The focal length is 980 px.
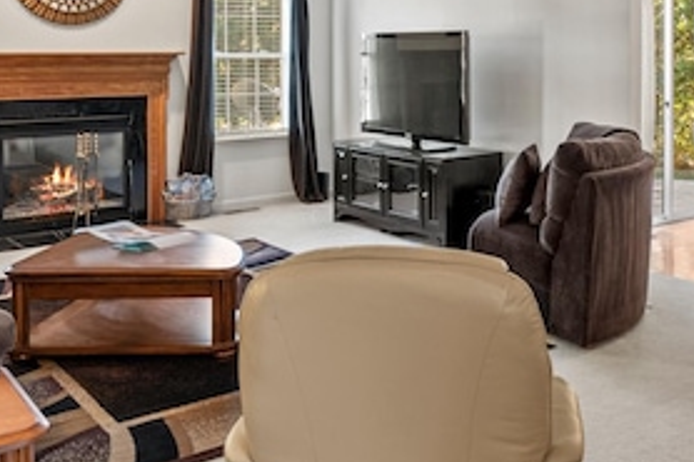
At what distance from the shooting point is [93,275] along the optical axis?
4.60m

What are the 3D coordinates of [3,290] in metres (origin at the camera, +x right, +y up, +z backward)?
(-1.93, -0.33, -6.07)

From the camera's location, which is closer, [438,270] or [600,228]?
[438,270]

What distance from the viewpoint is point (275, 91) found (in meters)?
8.99

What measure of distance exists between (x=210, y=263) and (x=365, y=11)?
182 inches

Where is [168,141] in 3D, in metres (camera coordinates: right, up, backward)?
(-1.43, 0.75, -8.38)

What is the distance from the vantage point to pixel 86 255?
4.86 metres

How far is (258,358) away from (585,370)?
2343mm

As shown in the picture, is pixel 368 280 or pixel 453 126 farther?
pixel 453 126

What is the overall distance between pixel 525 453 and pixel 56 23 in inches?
256

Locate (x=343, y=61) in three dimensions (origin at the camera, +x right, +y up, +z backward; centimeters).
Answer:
(-2, 157, -909)

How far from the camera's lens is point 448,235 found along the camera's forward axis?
22.4ft

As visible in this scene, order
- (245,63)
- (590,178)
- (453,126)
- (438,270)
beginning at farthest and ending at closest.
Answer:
(245,63), (453,126), (590,178), (438,270)

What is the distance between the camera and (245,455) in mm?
2367

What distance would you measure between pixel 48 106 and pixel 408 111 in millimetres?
2660

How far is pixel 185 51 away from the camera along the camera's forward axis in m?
8.35

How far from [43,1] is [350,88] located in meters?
2.68

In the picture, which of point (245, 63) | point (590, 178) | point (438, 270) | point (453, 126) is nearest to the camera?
point (438, 270)

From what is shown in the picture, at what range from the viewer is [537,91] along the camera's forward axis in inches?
272

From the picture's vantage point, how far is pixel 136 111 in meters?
8.11

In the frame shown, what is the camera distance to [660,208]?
25.6 feet

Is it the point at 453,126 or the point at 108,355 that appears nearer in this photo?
the point at 108,355

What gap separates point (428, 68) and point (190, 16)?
222 centimetres
